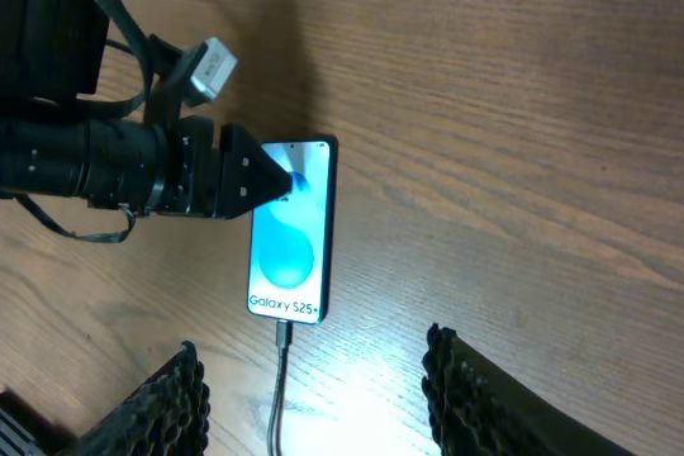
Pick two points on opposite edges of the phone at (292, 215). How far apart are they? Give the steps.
Real size ≈ 15.4 cm
Edges: (286, 319), (297, 142)
Apparent size = √((297 - 286)² + (319 - 142)²) = 177 px
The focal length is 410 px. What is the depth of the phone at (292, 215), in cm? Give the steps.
Depth = focal length · real size / apparent size = 410 · 15.4 / 177 = 35.7 cm
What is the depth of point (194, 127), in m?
0.263
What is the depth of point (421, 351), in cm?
31.8
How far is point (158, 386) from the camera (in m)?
0.075
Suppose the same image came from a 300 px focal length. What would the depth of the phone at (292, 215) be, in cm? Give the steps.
Depth = focal length · real size / apparent size = 300 · 15.4 / 177 = 26.1 cm
